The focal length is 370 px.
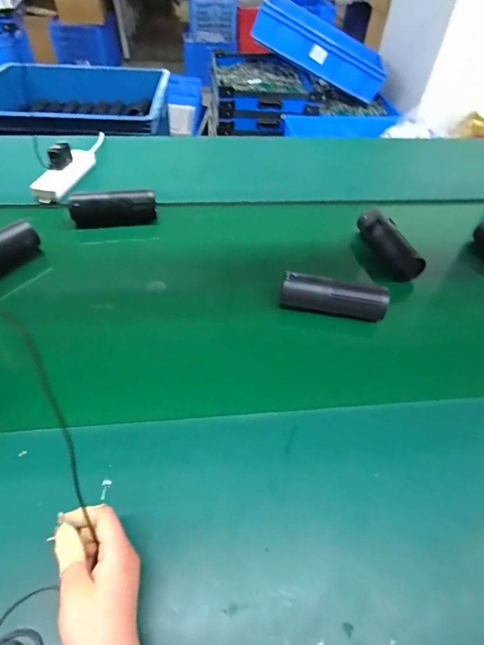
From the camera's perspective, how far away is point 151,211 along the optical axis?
2.530 ft

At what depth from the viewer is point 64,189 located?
0.783m

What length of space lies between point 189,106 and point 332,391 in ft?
7.038

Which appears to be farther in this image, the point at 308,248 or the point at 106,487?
the point at 308,248

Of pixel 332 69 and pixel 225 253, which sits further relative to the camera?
pixel 332 69

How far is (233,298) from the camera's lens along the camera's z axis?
84.1 cm

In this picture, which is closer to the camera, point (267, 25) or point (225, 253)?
point (225, 253)

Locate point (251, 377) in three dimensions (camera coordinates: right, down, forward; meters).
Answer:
(0.020, 0.122, 0.830)

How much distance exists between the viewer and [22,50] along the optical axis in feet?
6.979

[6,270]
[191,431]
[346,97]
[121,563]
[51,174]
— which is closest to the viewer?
[121,563]

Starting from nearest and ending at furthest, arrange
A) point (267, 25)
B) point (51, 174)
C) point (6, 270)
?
point (6, 270), point (51, 174), point (267, 25)

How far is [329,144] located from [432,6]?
46.41 inches

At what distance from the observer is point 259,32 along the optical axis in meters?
1.800

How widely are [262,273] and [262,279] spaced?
0.038ft

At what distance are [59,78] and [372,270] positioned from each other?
57.89 inches

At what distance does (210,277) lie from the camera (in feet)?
2.744

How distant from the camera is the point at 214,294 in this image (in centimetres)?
84.1

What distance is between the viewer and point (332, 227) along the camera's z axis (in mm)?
820

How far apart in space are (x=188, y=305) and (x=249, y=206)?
0.839 feet

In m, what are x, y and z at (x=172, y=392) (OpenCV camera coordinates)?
(-0.156, 0.158, 0.847)

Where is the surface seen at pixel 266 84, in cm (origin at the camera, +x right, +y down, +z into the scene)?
(12.2, -117.0, 184.3)

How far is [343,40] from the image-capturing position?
5.883 ft

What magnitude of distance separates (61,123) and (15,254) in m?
0.670
